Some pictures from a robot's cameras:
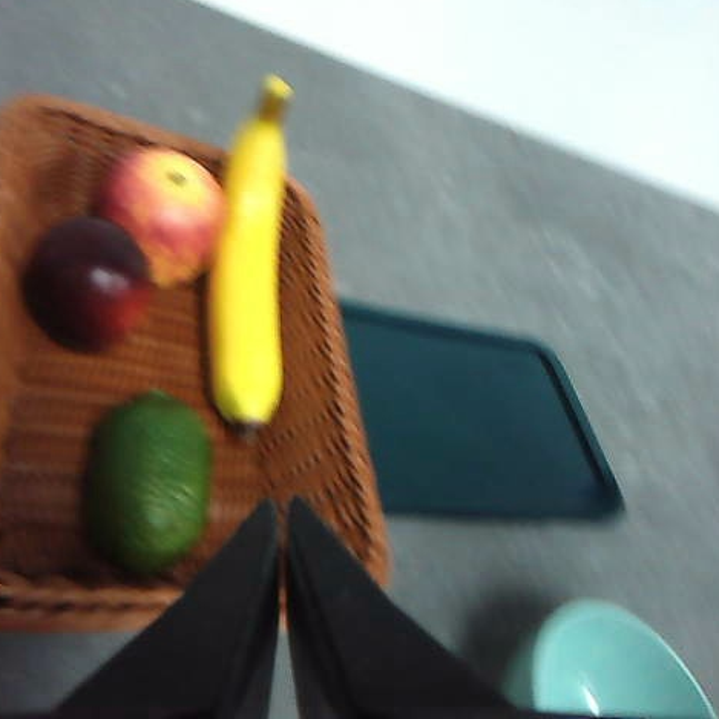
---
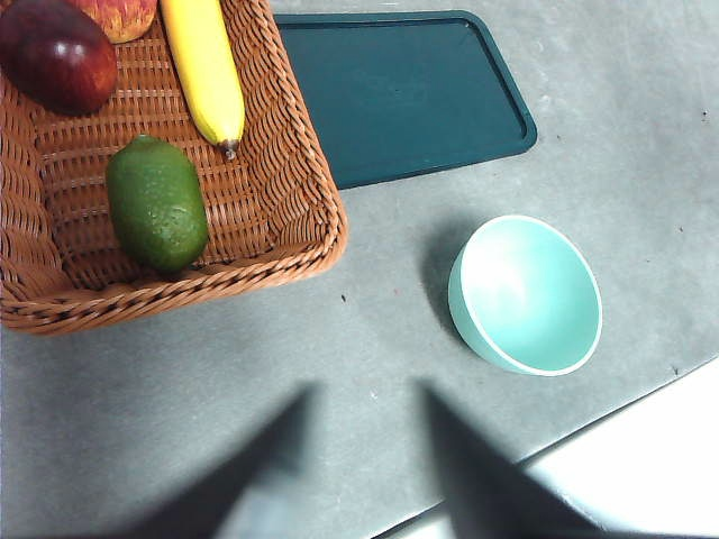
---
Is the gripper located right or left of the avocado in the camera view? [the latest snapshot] right
